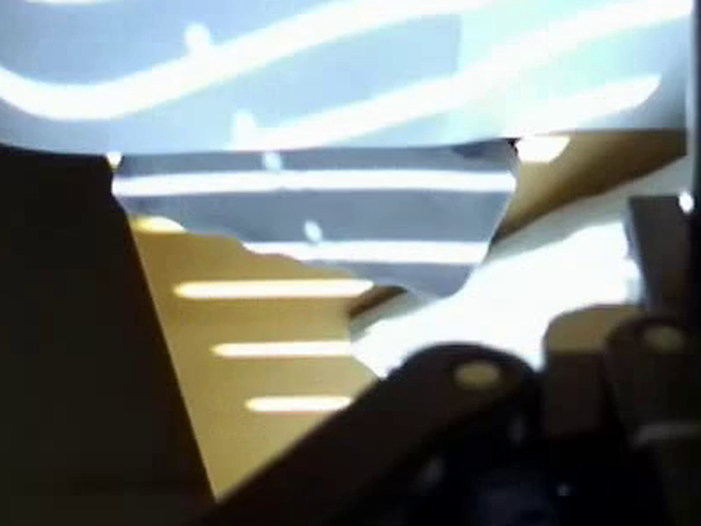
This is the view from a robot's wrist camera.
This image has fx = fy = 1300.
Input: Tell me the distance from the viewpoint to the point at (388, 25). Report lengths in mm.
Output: The camera is 325 mm from the point at (388, 25).
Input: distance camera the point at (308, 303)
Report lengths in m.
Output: The camera is 0.414 m from the point at (308, 303).
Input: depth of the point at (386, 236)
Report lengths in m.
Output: Its depth is about 0.367 m.
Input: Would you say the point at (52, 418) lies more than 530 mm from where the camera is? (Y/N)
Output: Y
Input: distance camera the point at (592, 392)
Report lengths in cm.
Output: Around 12.6 cm.
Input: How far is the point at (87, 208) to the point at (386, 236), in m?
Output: approx 0.631 m
